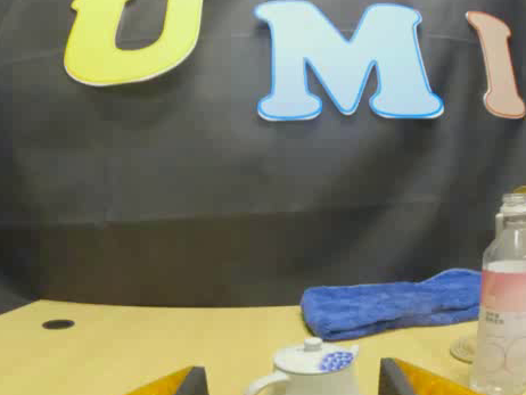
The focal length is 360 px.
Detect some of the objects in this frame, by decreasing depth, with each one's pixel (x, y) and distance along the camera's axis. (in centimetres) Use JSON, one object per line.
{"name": "brown letter I", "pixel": [502, 98], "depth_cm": 70.6}
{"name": "blue letter M", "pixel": [385, 40], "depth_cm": 69.7}
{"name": "blue towel", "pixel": [451, 296], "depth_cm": 52.7}

